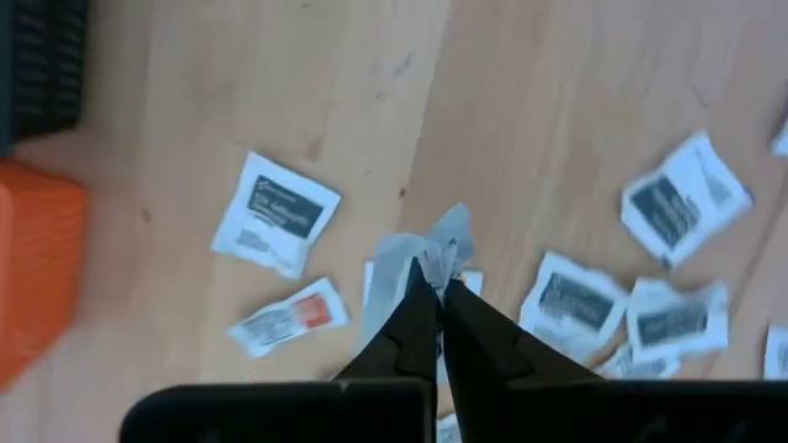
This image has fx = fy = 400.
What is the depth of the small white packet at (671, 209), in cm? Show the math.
True size ≈ 5.6 cm
Endpoints: (636, 238), (727, 166)
Size in pixels = √((727 - 636)² + (238 - 166)²) = 116 px
Depth = focal length × true size / size in pixels = 400 × 5.6 / 116 = 19.3 cm
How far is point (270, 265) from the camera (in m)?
0.215
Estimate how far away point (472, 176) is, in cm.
20.4
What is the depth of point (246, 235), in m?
0.212
